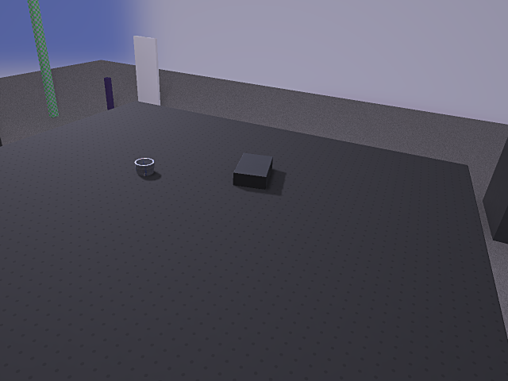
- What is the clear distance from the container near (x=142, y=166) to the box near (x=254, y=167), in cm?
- 13.5 centimeters.
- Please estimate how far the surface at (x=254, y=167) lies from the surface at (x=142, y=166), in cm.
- 18.1 centimeters.
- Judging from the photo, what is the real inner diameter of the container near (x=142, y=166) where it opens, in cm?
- 2.7 centimeters.
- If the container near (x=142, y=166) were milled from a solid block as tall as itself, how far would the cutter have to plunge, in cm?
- 1.7 centimeters.
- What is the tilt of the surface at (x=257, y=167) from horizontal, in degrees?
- 0°.
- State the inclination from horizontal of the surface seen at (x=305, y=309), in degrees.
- 0°.
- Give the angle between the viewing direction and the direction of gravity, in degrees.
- 62°.
